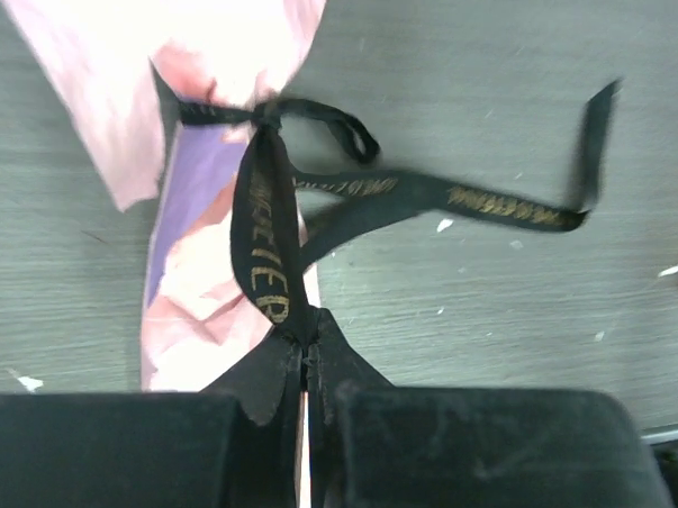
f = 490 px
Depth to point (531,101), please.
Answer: About 35.0 centimeters from the camera.
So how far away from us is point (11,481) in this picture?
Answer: The depth is 2.9 centimeters.
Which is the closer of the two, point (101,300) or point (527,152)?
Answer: Should be point (101,300).
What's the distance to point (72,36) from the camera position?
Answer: Depth: 23.8 centimeters.
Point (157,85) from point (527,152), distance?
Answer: Around 25.4 centimeters.
